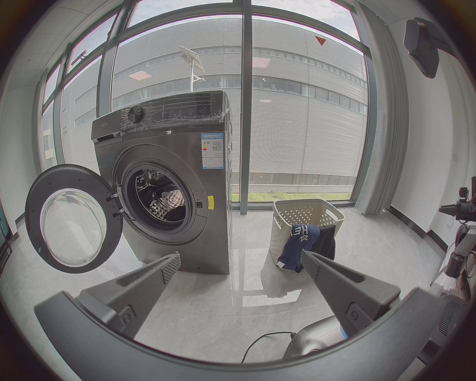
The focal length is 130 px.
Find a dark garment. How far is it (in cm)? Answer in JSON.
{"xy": [305, 236], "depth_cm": 49.6}
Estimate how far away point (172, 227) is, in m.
0.54
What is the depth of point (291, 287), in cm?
55.5
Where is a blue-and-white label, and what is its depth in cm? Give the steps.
Pixel: (212, 142)
Endpoints: (212, 133), (212, 169)
Apparent size = 169 - 133 = 36 px
Physical size ≈ 10.8 cm
Depth = focal length * physical size / apparent size = 130 * 10.8 / 36 = 39.0 cm
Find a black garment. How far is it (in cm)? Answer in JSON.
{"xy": [324, 246], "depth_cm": 54.5}
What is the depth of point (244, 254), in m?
0.78
